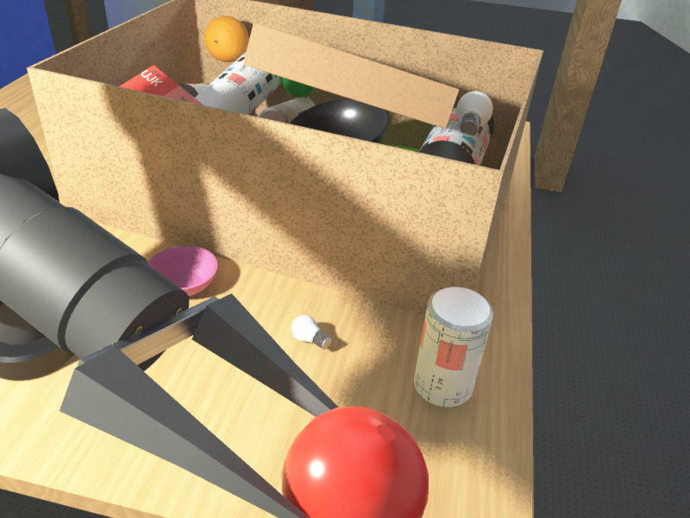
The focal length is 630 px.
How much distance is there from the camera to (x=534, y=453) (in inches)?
68.25

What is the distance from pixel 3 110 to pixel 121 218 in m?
0.516

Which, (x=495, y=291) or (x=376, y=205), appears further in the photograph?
(x=495, y=291)

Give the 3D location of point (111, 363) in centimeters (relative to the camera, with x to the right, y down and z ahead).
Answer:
(-11.1, 5.0, 30.2)

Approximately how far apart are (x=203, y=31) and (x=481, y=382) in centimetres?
79.8

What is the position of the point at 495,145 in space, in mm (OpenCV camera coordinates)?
(253, -191, 1062)

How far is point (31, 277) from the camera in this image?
1.093 ft

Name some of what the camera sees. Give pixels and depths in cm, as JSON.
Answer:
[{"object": "bowl", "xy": [186, 267], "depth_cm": 83.7}, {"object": "can", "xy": [452, 346], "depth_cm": 62.5}, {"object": "bulb", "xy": [473, 112], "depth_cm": 86.6}, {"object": "box", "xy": [349, 75], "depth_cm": 75.5}]

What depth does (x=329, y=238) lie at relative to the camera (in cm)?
78.4

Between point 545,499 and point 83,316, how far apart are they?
1567 millimetres

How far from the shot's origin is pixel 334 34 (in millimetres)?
1050

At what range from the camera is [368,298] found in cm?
81.8

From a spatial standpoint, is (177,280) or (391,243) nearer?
(391,243)

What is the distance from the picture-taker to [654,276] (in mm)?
2390

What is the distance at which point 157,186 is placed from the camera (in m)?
0.834

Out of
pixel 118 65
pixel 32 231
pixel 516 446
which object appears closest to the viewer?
pixel 32 231

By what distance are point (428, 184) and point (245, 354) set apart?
375 millimetres

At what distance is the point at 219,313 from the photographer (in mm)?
380
